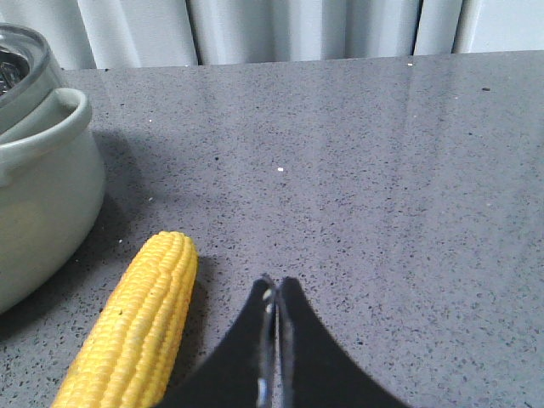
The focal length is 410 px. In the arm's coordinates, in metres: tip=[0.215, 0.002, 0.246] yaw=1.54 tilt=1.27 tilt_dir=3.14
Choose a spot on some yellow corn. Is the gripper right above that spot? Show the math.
Yellow corn: at (121, 367)
Spot straight below the gripper: below the picture
Gap right in the picture: about -0.082 m
Gap up in the picture: about 0.034 m
Picture right, in the arm's axes = (cos(yaw), sin(yaw)) = (cos(1.54), sin(1.54)) = (0.031, 1.000)
Picture up, in the arm's axes = (-sin(yaw), cos(yaw)) = (-1.000, 0.031)
Move = gap right * picture right + gap up * picture up = -0.082 * (0.031, 1.000) + 0.034 * (-1.000, 0.031) = (-0.037, -0.081) m
Goal = tip + move = (0.215, 0.002) + (-0.037, -0.081) = (0.178, -0.079) m
Length of the move = sqrt((-0.037)^2 + (-0.081)^2) = 0.089 m
Lined up (within 0.02 m)? 0.089 >= 0.02, so no
